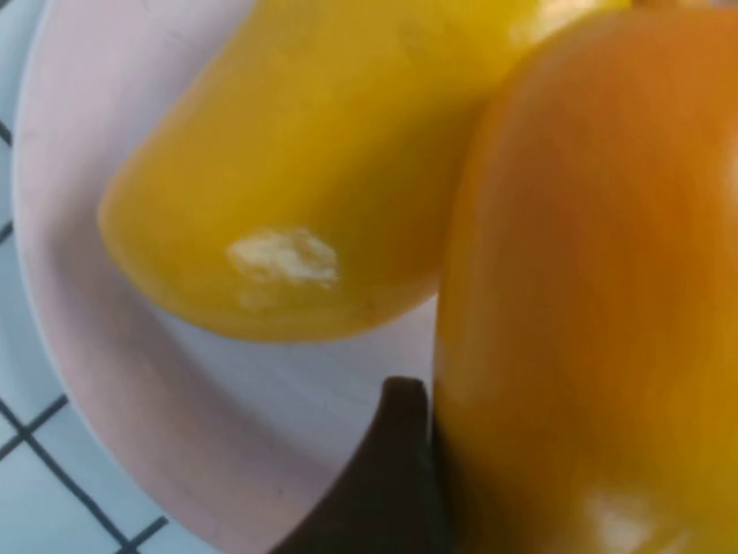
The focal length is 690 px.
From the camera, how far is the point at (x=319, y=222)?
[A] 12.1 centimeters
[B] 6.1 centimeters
[A]
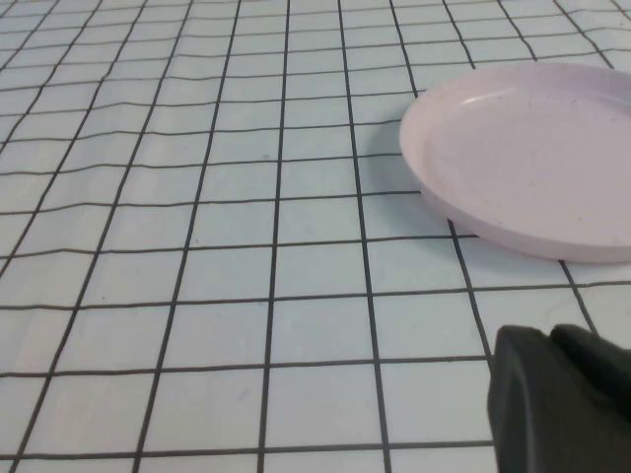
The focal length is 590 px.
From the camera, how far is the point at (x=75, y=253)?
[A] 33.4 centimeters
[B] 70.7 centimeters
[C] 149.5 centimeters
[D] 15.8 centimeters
[A]
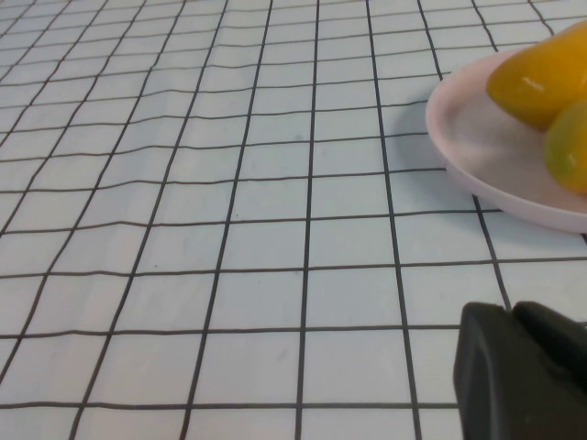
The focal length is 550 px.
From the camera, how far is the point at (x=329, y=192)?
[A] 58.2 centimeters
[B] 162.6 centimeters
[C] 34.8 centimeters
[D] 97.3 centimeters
[C]
